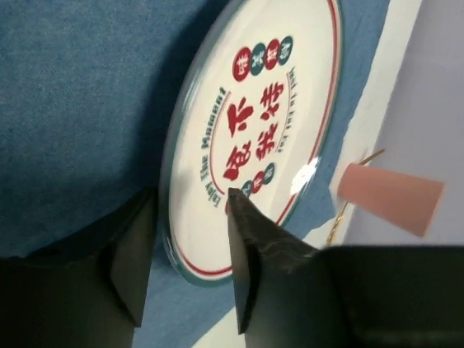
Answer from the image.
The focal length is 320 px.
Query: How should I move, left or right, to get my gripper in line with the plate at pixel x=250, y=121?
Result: right
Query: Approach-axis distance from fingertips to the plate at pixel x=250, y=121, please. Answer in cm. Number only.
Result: 6.8
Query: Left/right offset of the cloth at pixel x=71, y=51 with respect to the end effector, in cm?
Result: 3.7 to the left
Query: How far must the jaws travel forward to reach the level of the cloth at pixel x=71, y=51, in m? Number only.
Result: 0.011
